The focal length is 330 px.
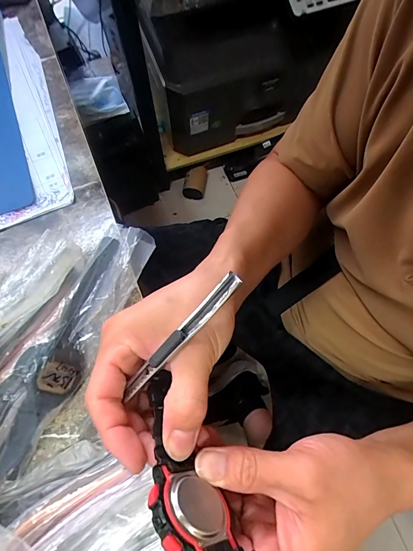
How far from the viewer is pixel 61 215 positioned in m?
0.352

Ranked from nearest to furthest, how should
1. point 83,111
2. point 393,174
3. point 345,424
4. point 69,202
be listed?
point 393,174, point 69,202, point 345,424, point 83,111

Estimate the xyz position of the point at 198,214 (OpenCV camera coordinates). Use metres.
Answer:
(-0.027, -0.216, 1.175)

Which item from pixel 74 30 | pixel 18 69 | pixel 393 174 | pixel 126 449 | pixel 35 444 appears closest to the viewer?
pixel 126 449

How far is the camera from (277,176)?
360 millimetres

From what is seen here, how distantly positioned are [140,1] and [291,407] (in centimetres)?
77.5

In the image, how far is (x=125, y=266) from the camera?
33.0cm

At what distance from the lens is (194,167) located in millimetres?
1126

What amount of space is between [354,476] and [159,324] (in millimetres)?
144

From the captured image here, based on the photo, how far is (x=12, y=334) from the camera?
287 mm

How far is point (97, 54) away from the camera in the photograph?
900mm

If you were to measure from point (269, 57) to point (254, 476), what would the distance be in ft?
3.258

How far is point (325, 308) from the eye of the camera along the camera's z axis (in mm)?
444

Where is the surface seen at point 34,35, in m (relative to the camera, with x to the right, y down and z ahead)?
(-0.215, -0.301, 0.418)

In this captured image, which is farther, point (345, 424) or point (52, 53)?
point (345, 424)

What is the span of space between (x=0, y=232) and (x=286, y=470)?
13.46 inches

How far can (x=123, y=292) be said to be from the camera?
1.072ft

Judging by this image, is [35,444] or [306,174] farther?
[306,174]

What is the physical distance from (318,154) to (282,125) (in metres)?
0.847

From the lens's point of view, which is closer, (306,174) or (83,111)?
(306,174)

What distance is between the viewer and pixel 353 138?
0.310 m

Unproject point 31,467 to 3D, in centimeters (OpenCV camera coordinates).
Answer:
(-14.9, 16.4, 28.5)
